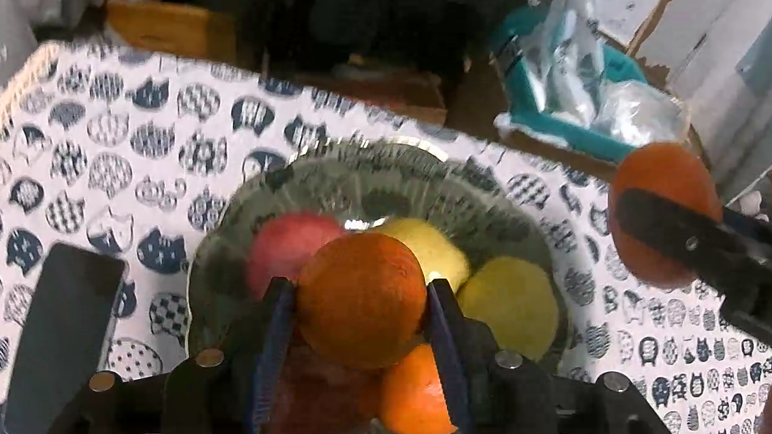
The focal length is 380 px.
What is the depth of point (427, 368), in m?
0.187
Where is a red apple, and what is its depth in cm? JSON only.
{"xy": [286, 245], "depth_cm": 20.2}
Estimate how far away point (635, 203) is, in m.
0.115
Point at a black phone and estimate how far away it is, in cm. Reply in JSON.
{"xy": [60, 328], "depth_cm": 18.9}
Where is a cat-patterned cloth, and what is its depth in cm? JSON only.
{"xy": [145, 144], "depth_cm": 28.2}
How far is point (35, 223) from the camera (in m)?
0.225
